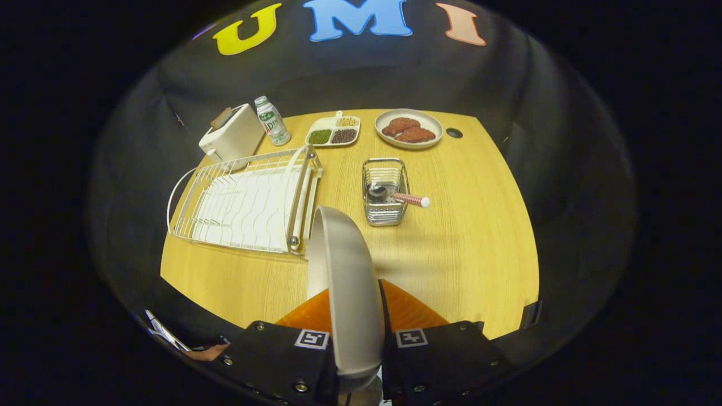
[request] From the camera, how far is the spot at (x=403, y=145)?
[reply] ~0.444 m
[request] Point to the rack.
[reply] (x=247, y=200)
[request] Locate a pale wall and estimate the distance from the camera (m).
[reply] not visible
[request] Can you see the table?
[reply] yes
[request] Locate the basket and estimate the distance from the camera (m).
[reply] (x=386, y=192), 0.355 m
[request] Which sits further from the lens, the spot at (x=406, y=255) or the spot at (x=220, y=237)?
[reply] the spot at (x=220, y=237)
